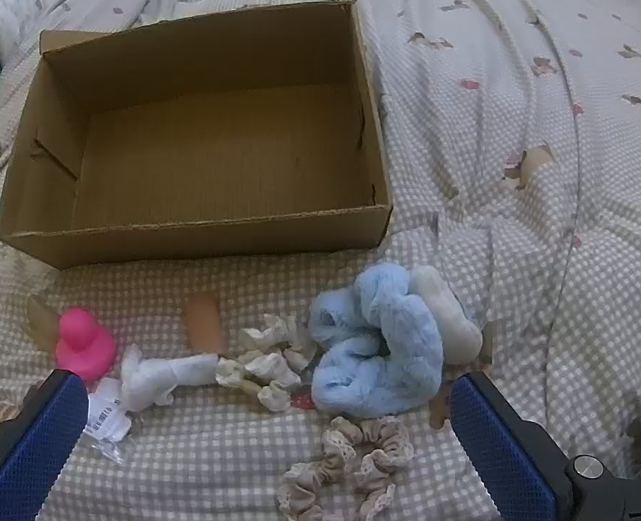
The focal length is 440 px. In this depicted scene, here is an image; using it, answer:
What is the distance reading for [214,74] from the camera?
378 mm

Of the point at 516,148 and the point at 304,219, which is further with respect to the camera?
the point at 516,148

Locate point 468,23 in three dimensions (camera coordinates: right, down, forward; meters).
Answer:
(0.243, -0.369, 0.588)

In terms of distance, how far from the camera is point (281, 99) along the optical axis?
400 millimetres

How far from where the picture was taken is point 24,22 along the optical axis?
590 mm

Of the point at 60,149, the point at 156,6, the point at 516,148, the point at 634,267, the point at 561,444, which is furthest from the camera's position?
the point at 156,6

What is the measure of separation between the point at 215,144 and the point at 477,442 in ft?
1.171

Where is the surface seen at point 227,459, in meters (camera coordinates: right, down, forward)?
(-0.051, 0.115, 0.228)

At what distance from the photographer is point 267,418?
250 mm

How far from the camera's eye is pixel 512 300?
0.907ft

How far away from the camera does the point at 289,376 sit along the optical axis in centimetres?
25.8

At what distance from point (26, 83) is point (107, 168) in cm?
36.2

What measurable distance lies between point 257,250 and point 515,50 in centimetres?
45.1

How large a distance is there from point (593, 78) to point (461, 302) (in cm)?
43.6

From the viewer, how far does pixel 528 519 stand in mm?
67

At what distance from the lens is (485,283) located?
284 millimetres

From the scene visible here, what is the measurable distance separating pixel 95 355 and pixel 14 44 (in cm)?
65.2

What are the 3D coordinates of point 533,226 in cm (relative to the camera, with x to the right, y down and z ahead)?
(16.7, -2.5, 31.2)

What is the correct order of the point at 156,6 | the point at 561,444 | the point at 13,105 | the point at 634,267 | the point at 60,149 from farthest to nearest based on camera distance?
the point at 156,6 > the point at 13,105 > the point at 60,149 > the point at 634,267 > the point at 561,444

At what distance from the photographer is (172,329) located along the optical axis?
295mm

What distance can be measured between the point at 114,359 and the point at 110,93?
268 millimetres

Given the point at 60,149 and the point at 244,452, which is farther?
the point at 60,149

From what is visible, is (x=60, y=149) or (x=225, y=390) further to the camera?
(x=60, y=149)
